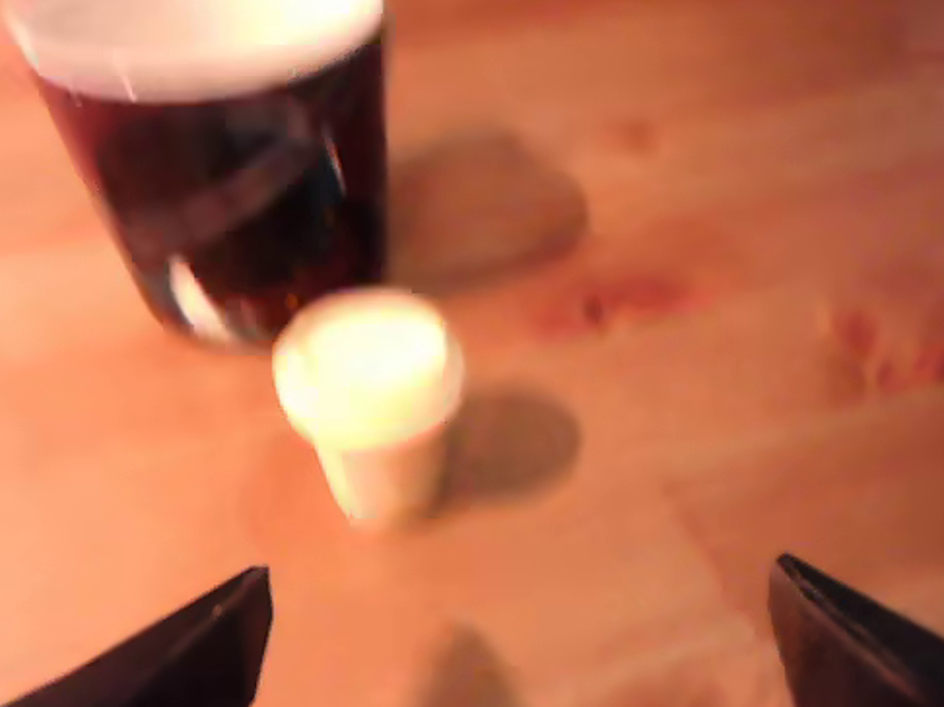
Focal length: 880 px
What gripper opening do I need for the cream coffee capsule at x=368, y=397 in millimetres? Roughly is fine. 34
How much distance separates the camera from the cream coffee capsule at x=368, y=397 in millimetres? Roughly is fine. 160
